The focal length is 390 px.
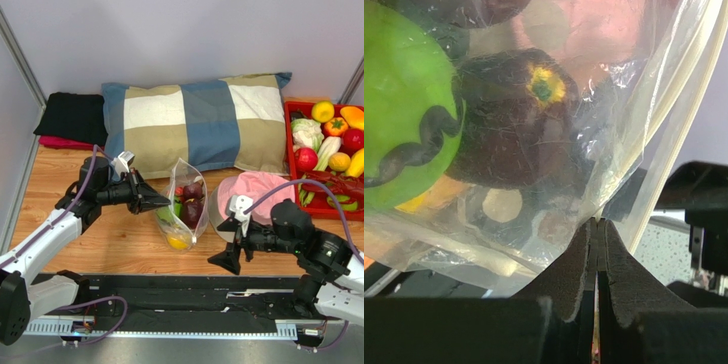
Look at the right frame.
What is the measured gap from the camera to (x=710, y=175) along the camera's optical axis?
305 mm

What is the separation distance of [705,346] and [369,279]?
34.0 cm

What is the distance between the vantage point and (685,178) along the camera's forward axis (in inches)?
12.35

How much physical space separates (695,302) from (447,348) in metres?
0.311

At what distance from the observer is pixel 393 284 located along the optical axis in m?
0.353

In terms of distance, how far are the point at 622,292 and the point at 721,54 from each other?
0.736m

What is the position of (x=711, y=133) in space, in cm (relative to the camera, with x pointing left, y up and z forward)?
(-34.8, 10.2, 76.8)

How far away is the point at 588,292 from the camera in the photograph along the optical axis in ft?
0.266

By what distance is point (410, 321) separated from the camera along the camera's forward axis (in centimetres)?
3.4

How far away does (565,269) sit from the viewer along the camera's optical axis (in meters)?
0.094

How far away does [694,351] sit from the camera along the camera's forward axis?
1.17 inches

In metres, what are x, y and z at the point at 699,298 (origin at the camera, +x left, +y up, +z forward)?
(-0.130, -0.099, 0.312)

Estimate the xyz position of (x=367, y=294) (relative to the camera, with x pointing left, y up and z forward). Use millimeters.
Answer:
(141, -90, 329)

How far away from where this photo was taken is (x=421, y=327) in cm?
3.4

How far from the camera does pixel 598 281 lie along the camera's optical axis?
88 mm
